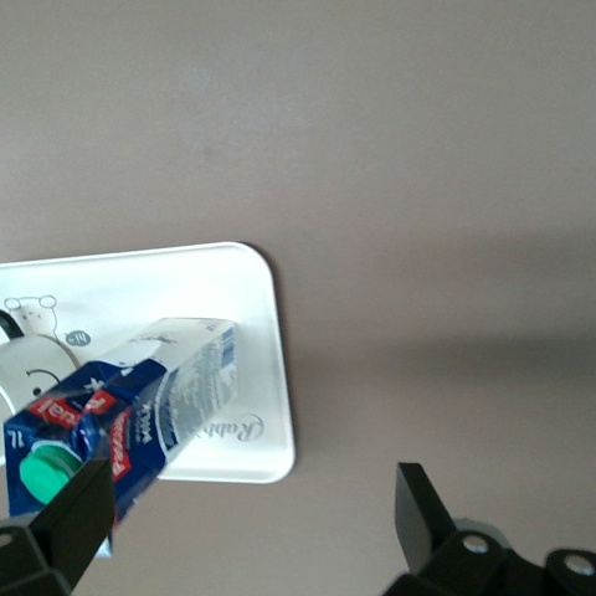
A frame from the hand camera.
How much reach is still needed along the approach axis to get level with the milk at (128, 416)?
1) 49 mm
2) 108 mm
2) 108 mm
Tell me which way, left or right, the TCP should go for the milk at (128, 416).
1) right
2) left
2) left
